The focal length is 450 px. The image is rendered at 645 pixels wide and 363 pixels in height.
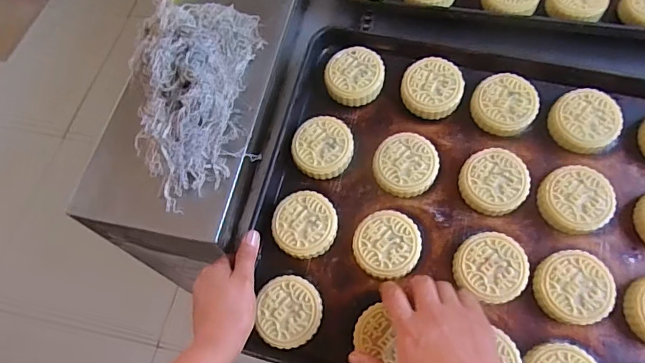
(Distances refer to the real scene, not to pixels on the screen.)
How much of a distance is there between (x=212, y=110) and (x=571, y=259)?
15.72 inches

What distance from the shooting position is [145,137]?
0.472 meters

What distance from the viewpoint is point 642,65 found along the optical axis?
1.959 ft

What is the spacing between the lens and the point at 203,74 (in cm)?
47.0

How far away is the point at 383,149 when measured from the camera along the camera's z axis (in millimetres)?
516

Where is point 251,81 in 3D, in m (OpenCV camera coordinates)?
(-0.086, -0.122, 0.551)

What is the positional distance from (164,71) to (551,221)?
44.3cm

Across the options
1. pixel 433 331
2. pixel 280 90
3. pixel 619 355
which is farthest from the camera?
pixel 280 90

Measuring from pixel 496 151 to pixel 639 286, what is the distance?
19.1 cm

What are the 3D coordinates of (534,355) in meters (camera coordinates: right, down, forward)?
(0.205, 0.168, 0.437)

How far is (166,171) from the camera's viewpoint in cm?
47.7

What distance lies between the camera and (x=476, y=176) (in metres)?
0.496

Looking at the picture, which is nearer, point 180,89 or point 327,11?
point 180,89

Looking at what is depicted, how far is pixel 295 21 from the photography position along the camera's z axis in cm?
64.0

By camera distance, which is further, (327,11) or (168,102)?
(327,11)

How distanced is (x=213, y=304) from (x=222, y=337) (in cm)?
3.3

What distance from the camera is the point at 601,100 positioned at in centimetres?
50.7

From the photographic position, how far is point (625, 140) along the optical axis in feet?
1.688

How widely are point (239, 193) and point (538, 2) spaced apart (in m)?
0.469

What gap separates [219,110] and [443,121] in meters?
0.267

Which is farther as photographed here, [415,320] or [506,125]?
[506,125]

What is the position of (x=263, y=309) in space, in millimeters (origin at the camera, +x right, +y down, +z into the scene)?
(-61, 132, 467)

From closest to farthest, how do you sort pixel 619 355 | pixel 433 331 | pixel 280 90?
pixel 433 331
pixel 619 355
pixel 280 90
